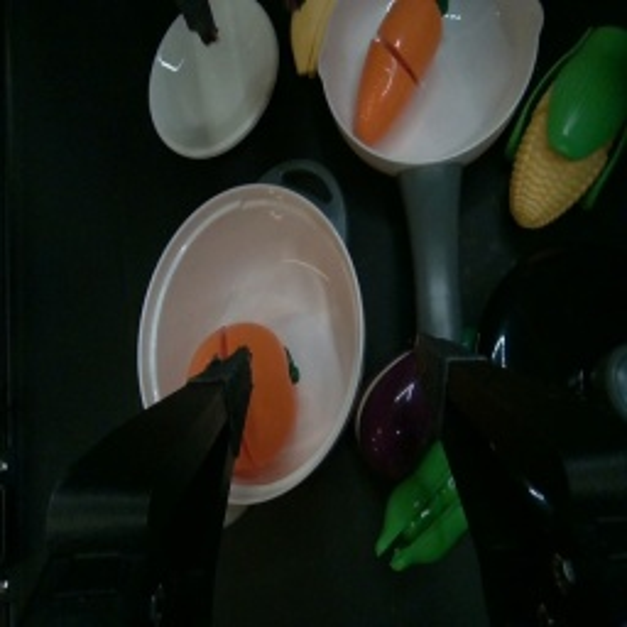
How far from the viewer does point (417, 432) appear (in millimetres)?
185

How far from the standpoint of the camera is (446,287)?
19.4 cm

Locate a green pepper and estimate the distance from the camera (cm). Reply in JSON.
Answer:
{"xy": [429, 520], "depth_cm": 17.4}

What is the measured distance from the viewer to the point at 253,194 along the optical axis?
205 mm

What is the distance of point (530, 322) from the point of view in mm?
182

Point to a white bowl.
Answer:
[246,270]

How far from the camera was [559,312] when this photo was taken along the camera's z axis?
180mm

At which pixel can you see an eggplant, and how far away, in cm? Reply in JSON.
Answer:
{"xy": [405, 405], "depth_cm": 18.7}

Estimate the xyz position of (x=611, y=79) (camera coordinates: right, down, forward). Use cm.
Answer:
(14.3, -8.4, 18.4)

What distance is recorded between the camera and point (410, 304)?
0.738 feet

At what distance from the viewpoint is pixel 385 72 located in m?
0.22

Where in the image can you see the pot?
(481, 86)

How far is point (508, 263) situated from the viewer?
212 mm

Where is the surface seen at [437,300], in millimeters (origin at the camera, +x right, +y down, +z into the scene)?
(61, -4, 193)
